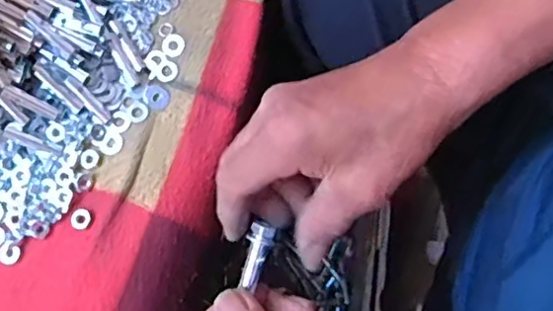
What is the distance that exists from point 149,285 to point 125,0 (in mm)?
215

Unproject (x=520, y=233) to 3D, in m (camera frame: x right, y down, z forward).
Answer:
(0.134, 0.042, 0.383)

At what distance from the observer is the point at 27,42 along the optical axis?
40.6 cm

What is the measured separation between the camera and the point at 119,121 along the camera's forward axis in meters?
0.438

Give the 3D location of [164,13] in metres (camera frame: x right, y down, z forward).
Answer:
(-0.088, -0.111, 0.456)

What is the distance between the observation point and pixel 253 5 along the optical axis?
17.98 inches

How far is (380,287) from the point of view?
28.80 inches

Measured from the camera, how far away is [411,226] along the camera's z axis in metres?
0.852

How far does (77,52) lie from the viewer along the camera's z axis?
16.44 inches

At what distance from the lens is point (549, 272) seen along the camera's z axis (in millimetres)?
358

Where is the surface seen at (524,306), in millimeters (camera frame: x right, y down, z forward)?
(127, 78, 362)

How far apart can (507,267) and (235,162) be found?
0.163 metres

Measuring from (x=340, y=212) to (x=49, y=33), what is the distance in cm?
23.5

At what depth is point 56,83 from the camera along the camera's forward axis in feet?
1.382

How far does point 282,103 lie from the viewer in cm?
33.9
